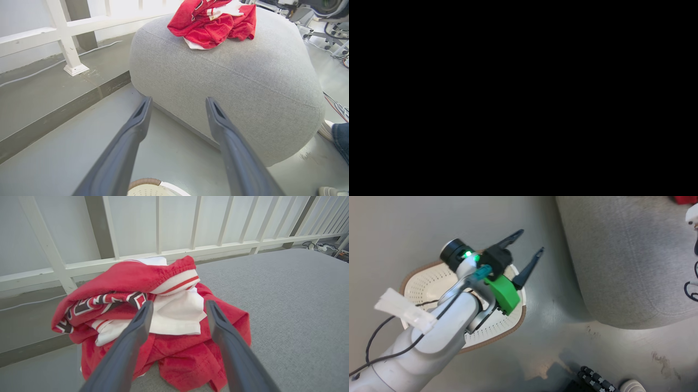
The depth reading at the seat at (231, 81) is 11.5 inches.
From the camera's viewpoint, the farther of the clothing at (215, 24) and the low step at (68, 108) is the low step.
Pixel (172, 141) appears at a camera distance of 19.1 inches.
